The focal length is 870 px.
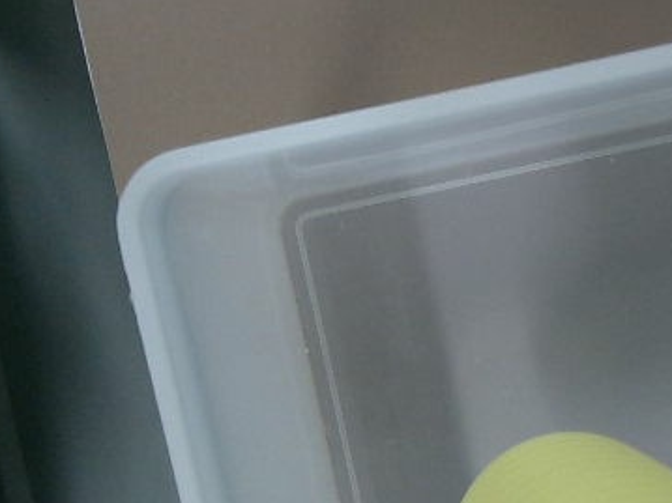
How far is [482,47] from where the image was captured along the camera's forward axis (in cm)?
26.3

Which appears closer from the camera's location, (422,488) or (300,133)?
(300,133)

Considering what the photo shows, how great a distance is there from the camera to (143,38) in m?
0.28

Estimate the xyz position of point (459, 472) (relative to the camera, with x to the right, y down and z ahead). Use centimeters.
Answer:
(3.9, 6.9, 27.1)

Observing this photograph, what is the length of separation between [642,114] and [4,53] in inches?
41.51

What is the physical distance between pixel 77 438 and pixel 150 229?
1060 millimetres

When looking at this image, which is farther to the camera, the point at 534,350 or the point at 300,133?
the point at 534,350

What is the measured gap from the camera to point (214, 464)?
18.2cm

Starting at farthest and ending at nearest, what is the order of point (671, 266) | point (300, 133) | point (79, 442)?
point (79, 442) > point (671, 266) > point (300, 133)

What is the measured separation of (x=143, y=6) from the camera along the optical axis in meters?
0.28

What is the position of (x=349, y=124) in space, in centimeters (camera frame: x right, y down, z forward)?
(0.3, -2.4, 16.6)

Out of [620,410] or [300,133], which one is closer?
[300,133]

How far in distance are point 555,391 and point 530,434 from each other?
0.051 feet

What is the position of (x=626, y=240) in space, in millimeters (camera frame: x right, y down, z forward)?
(88, -3, 260)

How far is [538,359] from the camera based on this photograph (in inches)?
10.45

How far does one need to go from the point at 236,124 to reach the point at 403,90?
0.174 feet

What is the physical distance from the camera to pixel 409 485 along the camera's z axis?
0.897 feet

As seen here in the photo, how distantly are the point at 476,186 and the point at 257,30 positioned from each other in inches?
3.28

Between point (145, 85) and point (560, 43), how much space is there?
0.424 ft

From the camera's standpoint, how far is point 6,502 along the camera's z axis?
118.3 centimetres

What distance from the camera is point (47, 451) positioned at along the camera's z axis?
1.17 meters

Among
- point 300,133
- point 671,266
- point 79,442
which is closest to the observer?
point 300,133

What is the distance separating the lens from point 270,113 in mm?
273
